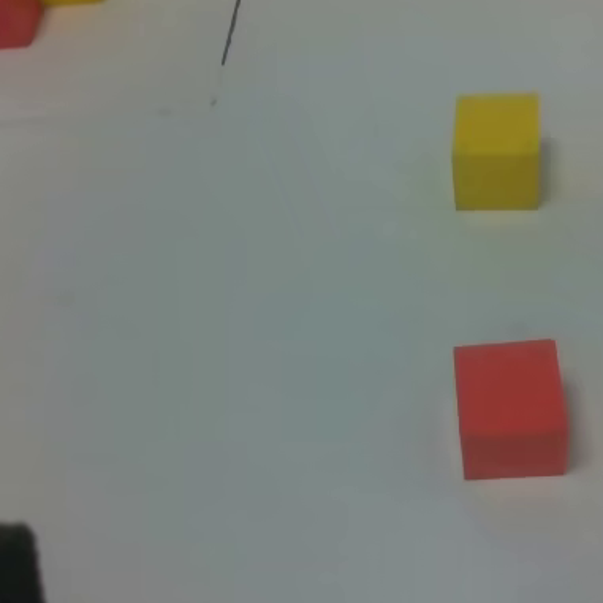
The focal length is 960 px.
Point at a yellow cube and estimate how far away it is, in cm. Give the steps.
Position in the image: (499, 149)
Opposite edges: (497, 94), (497, 209)
Apparent span = 209 - 94 = 115 px
True span ≈ 5.5 cm
Depth = focal length · true span / apparent span = 960 · 5.5 / 115 = 45.9 cm
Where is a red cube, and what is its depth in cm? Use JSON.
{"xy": [510, 407], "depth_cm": 36.6}
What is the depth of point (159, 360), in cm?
44.8
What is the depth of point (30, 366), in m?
0.454
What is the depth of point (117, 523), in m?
0.399
